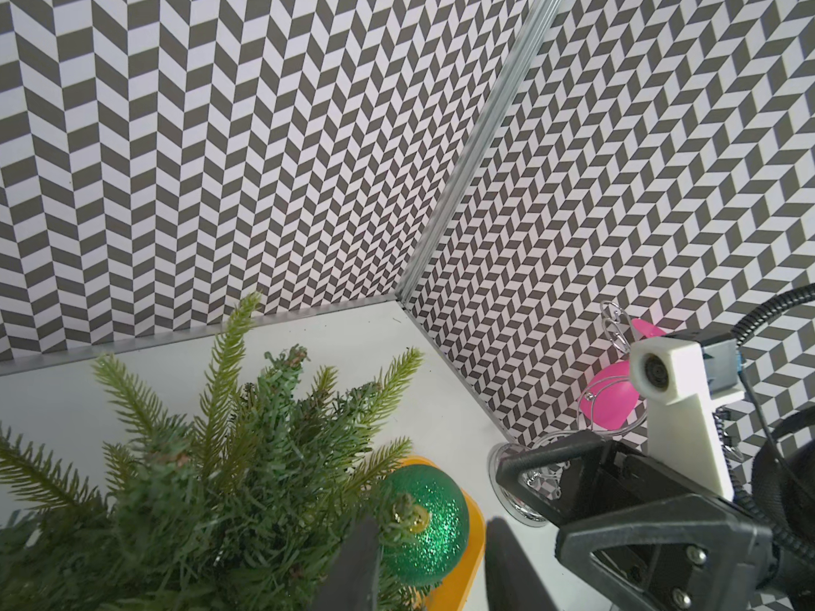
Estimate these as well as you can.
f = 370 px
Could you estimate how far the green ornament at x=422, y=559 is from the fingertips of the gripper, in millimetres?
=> Looks like 105 mm.
